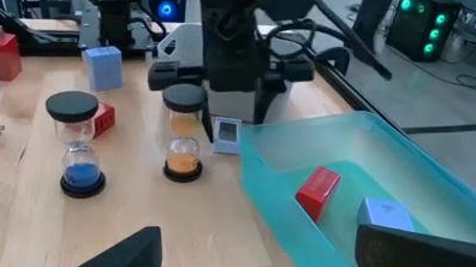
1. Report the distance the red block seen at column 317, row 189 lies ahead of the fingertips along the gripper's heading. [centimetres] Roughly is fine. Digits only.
26
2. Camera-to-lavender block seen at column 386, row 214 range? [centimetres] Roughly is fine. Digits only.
39
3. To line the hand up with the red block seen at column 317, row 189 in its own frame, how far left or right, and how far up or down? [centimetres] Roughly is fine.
8 to the right / 9 down
